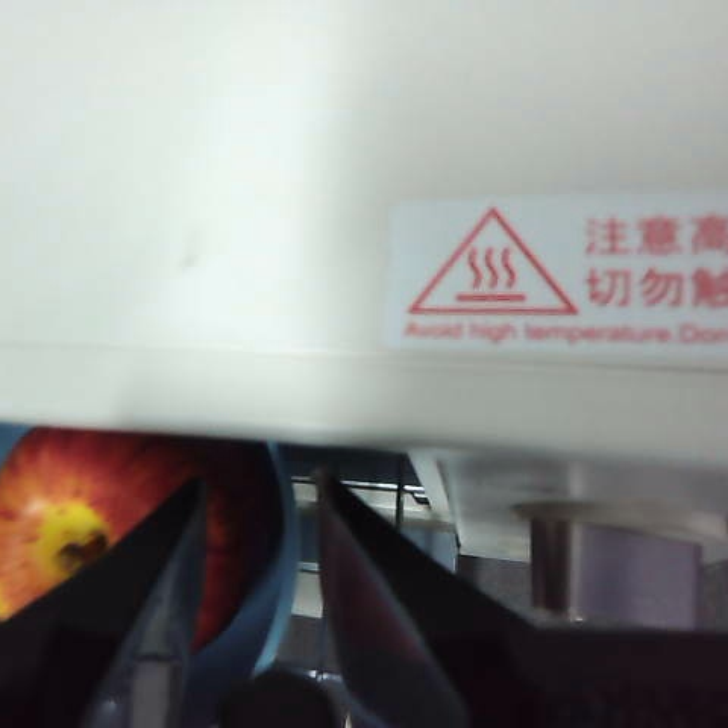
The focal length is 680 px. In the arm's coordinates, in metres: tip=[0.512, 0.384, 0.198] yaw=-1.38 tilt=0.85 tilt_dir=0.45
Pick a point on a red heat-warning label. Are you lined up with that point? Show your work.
Red heat-warning label: pixel (567, 279)
Where the gripper would land if lowered vertically: (266, 493)
Gap right in the picture: about 0.051 m
Gap up in the picture: about 0.012 m
Picture right, in the arm's axes = (cos(yaw), sin(yaw)) = (cos(-1.38), sin(-1.38)) = (0.190, -0.982)
Picture up, in the arm's axes = (-sin(yaw), cos(yaw)) = (0.982, 0.190)
Move = gap right * picture right + gap up * picture up = 0.051 * (0.190, -0.982) + 0.012 * (0.982, 0.190) = (0.021, -0.048) m
New position = tip + move = (0.512, 0.384) + (0.021, -0.048) = (0.533, 0.336) m
Distance to move = sqrt(0.021^2 + (-0.048)^2) = 0.052 m
Lined up (within 0.02 m)? 0.052 >= 0.02, so no
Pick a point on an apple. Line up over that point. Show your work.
Apple: pixel (97, 530)
Where the gripper would land if lowered vertically: (266, 493)
Gap right in the picture: about -0.040 m
Gap up in the picture: about -0.003 m
Picture right, in the arm's axes = (cos(yaw), sin(yaw)) = (cos(-1.38), sin(-1.38)) = (0.190, -0.982)
Picture up, in the arm's axes = (-sin(yaw), cos(yaw)) = (0.982, 0.190)
Move = gap right * picture right + gap up * picture up = -0.040 * (0.190, -0.982) + (-0.003) * (0.982, 0.190) = (-0.011, 0.039) m
New position = tip + move = (0.512, 0.384) + (-0.011, 0.039) = (0.501, 0.423) m
Distance to move = sqrt((-0.011)^2 + 0.039^2) = 0.041 m
Lined up already (within 0.02 m)? 0.041 >= 0.02, so no
